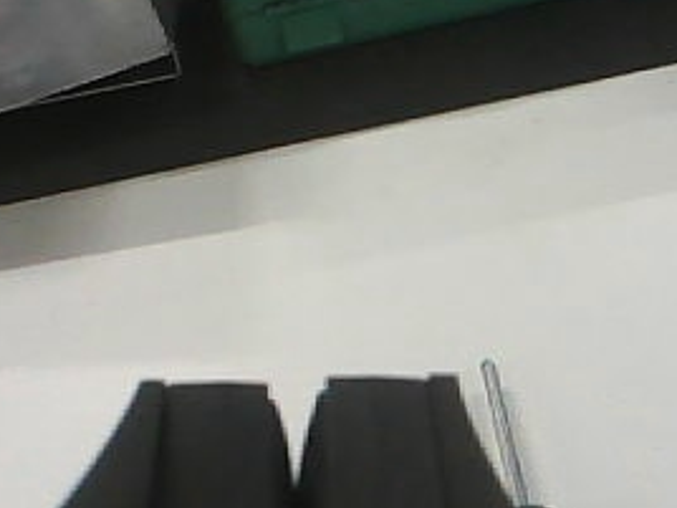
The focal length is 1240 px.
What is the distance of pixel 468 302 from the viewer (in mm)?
563

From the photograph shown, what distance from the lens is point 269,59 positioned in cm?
76.6

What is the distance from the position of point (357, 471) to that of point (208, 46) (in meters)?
0.72

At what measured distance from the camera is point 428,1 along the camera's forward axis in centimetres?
76.1

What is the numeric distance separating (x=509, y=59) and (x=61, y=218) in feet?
0.94

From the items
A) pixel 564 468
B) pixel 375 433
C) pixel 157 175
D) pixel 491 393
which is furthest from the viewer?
pixel 157 175

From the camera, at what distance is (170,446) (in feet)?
0.35

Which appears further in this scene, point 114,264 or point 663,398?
point 114,264

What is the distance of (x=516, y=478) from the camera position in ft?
1.47

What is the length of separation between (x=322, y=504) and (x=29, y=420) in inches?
18.57

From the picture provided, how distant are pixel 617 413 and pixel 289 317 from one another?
0.549ft

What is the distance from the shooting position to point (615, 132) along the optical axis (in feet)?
2.24

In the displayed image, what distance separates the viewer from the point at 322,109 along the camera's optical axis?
0.76 m

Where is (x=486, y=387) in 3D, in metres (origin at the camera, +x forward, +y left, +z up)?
(0.502, -0.058, -0.052)

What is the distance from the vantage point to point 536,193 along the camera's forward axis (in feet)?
2.10

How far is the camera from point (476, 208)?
0.64 m

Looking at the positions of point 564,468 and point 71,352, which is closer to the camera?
point 564,468

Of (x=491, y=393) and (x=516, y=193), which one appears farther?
(x=516, y=193)

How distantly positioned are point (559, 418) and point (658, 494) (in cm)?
5.5

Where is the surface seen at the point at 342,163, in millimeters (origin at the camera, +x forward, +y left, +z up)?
(718, -3, 52)

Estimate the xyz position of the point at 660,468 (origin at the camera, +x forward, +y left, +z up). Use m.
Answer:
(0.445, -0.111, -0.073)

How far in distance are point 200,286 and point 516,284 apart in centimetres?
15.8

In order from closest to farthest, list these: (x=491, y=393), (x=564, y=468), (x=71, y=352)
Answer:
(x=564, y=468) → (x=491, y=393) → (x=71, y=352)
